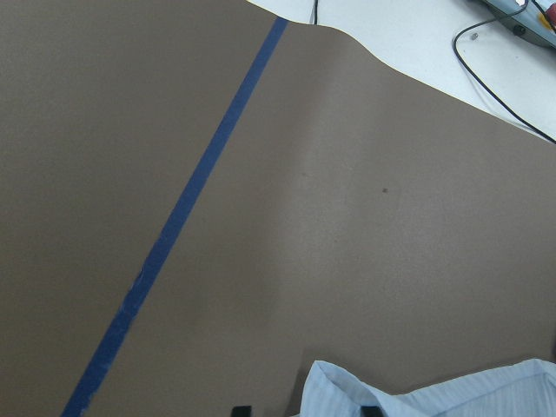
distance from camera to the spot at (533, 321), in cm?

~27.5 cm.

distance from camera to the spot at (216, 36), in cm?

~31.0 cm.

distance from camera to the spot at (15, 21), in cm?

~27.4 cm.

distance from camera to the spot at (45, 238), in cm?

~22.3 cm.

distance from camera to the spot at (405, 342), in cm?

~24.8 cm.

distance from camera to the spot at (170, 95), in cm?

~27.9 cm.

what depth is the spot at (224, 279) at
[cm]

~23.7 cm.

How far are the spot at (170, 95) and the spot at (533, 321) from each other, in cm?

~29.3 cm.

